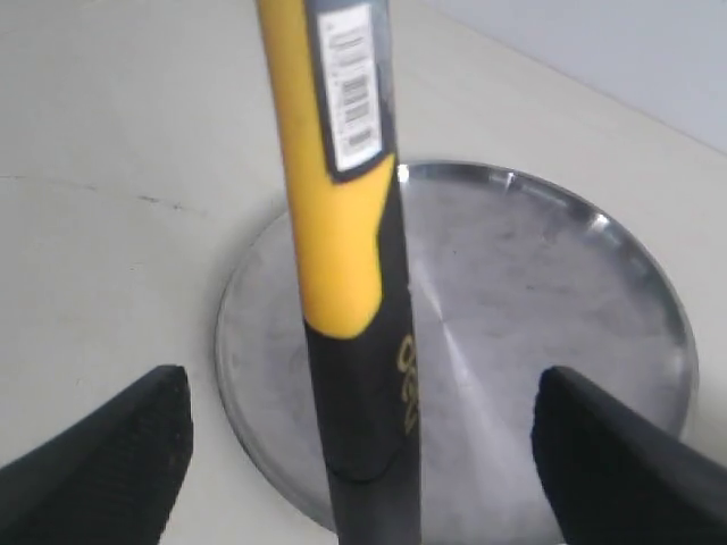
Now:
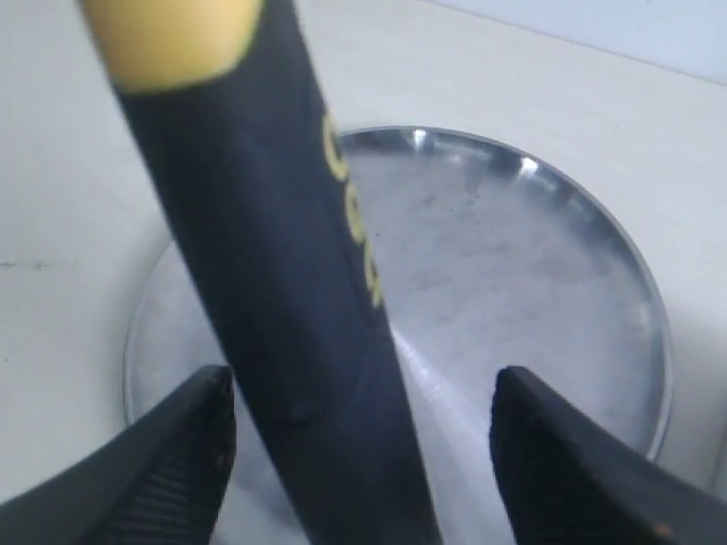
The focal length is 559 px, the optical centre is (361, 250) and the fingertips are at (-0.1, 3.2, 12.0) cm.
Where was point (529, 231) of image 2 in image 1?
[592, 282]
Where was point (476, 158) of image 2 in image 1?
[557, 207]
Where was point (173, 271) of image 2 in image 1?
[278, 239]
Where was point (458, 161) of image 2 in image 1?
[541, 207]
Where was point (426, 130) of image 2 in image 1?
[518, 173]
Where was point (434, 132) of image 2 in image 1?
[525, 177]
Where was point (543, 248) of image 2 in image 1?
[602, 299]
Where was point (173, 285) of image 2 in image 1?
[275, 249]
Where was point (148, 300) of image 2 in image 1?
[254, 252]
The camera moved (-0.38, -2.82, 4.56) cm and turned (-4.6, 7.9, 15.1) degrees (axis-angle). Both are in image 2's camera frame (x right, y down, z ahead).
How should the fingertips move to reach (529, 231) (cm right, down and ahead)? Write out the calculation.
Match in image 1: (592, 282)
Lens distortion: small
Corrected for the turn = (592, 282) rotated by (4.6, -7.9, -15.1) degrees = (502, 188)
Parallax in y = 188 - 231 = -43 px
Pixels from centre = 188 - 250 = -62 px
Depth = (focal length * move down - pixels from centre * move ahead) / parallax = (559 * (-2.82) - (-62) * 4.56) / (-43) = (-1576.38 - (-282.72)) / (-43) = -1293.66 / (-43) = 30.1 cm
Right of the camera = (x - centre x) * depth / focal length = (529 - 361) * 30.1 / 559 = 9.0 cm
Down from the camera = (y - centre y) * depth / focal length = (231 - 250) * 30.1 / 559 = -1.0 cm
Offset = (right, down, depth) - fingertips = (9.0, -1.0, 30.1) - (-0.1, 3.2, 12.0) = (9.1, -4.2, 18.1) cm
Would closing now pinch that exact spot? no
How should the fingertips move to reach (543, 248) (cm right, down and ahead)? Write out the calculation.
Match in image 1: (602, 299)
Lens distortion: small
Corrected for the turn = (602, 299) rotated by (4.6, -7.9, -15.1) degrees = (514, 202)
Parallax in y = 202 - 248 = -46 px
Pixels from centre = 202 - 250 = -48 px
Depth = (focal length * move down - pixels from centre * move ahead) / parallax = (559 * (-2.82) - (-48) * 4.56) / (-46) = (-1576.38 - (-218.88)) / (-46) = -1357.5 / (-46) = 29.5 cm
Right of the camera = (x - centre x) * depth / focal length = (543 - 361) * 29.5 / 559 = 9.6 cm
Down from the camera = (y - centre y) * depth / focal length = (248 - 250) * 29.5 / 559 = -0.1 cm
Offset = (right, down, depth) - fingertips = (9.6, -0.1, 29.5) - (-0.1, 3.2, 12.0) = (9.7, -3.3, 17.5) cm
Would closing now pinch that exact spot? no
